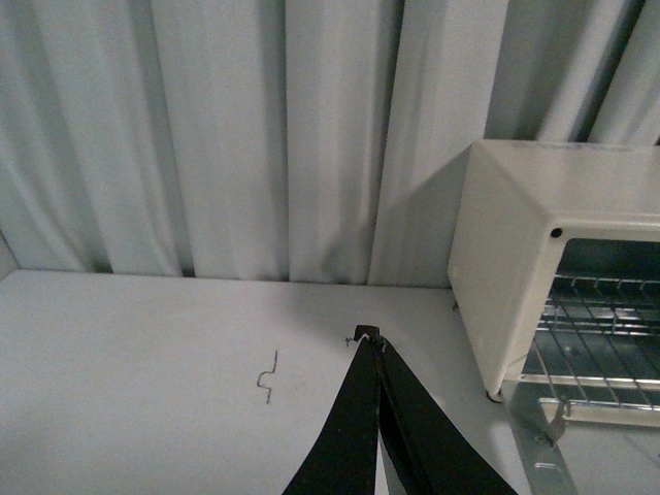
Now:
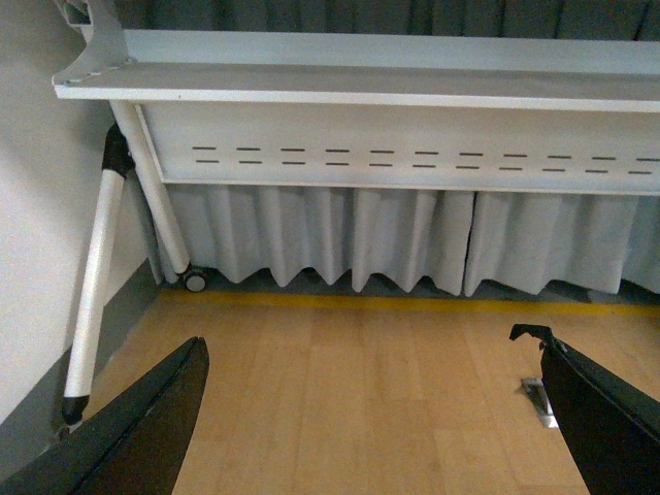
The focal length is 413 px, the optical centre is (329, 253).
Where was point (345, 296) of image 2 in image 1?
hidden
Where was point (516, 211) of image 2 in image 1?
hidden
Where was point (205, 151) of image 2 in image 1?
hidden
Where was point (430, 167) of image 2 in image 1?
hidden
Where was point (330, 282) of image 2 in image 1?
hidden
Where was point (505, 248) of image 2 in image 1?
hidden
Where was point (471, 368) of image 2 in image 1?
hidden
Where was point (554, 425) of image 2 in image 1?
on the gripper
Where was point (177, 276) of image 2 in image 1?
hidden
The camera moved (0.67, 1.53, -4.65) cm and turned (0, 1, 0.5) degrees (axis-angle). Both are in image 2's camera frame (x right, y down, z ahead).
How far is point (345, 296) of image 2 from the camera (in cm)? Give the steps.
Match in image 1: hidden, so can't triangulate
Depth ≈ 101.9 cm
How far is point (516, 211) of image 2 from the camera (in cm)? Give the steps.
Match in image 1: hidden, so can't triangulate
Depth ≈ 92.0 cm
